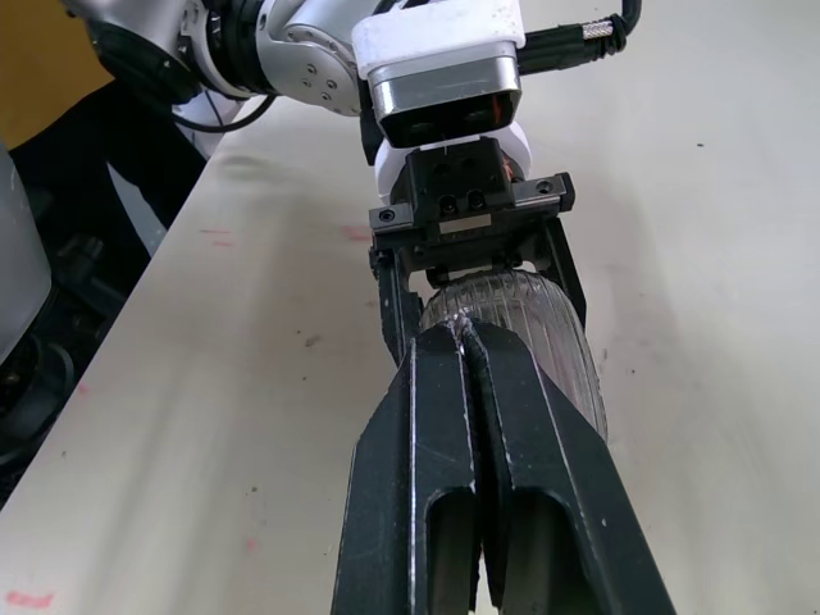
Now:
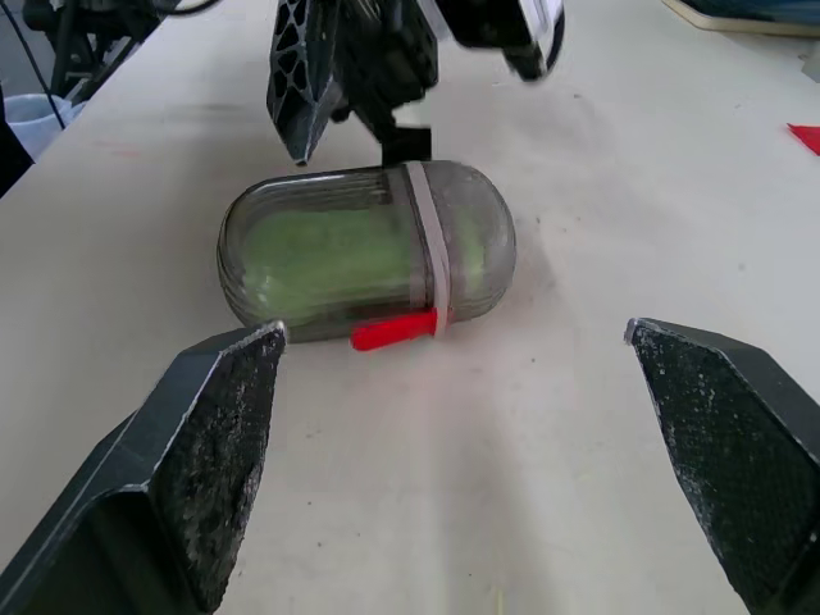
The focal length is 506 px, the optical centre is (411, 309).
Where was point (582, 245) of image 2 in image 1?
[654, 377]
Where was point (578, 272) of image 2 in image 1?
[638, 420]
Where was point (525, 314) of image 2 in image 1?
hidden
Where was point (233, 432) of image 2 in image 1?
on the gripper
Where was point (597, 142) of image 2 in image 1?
[719, 202]
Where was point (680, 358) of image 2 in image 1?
on the gripper
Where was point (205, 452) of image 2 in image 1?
on the gripper
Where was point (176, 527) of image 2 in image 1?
on the gripper
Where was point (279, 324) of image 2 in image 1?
on the gripper
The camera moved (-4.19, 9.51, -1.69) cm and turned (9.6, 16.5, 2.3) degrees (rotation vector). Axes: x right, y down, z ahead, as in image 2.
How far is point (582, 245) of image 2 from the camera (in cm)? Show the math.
In image 1: (654, 377)
Lens distortion: small
With the camera's turn undone = (654, 377) rotated by (-9.6, -16.5, -2.3) degrees = (501, 450)
Parallax in y = 450 - 245 = 205 px
Pixels from centre = 450 - 309 = 141 px
Depth = (focal length × move down - pixels from centre × move ahead) / parallax = (506 × 9.51 - 141 × (-1.69)) / 205 = (4812.06 - (-238.29)) / 205 = 5050.35 / 205 = 24.6 cm
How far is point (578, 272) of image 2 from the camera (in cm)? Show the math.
In image 1: (638, 420)
Lens distortion: small
With the camera's turn undone = (638, 420) rotated by (-9.6, -16.5, -2.3) degrees = (491, 494)
Parallax in y = 494 - 272 = 222 px
Pixels from centre = 494 - 309 = 185 px
Depth = (focal length × move down - pixels from centre × move ahead) / parallax = (506 × 9.51 - 185 × (-1.69)) / 222 = (4812.06 - (-312.65)) / 222 = 5124.71 / 222 = 23.1 cm
